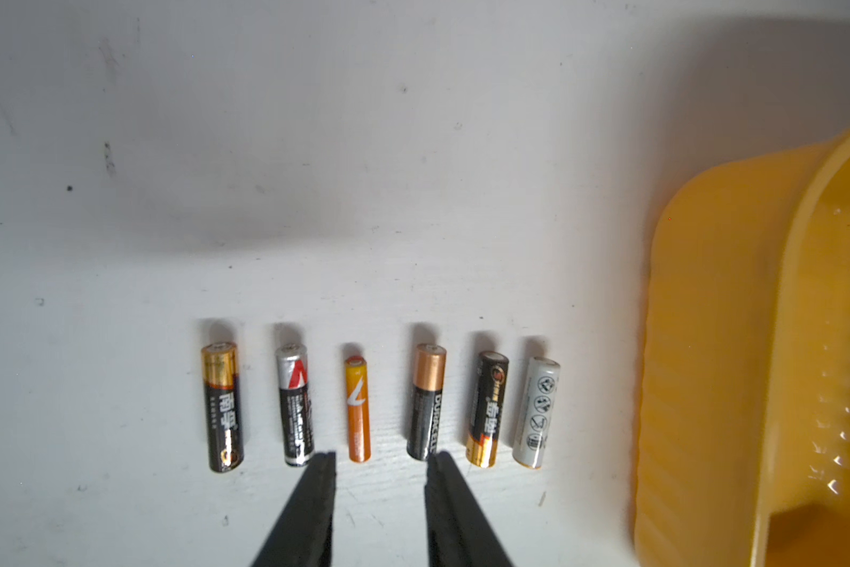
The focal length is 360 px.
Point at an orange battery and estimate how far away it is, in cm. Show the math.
Position in the image: (357, 409)
Endpoints: (354, 354), (361, 463)
Span in pixels = sqrt((361 - 354)^2 + (463 - 354)^2) = 109 px
Real span: about 4.6 cm
Distance = focal length * real span / span in pixels = 360 * 4.6 / 109 = 15.2 cm
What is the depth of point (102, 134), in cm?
14.1
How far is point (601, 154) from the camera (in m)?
0.174
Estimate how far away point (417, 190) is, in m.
0.162
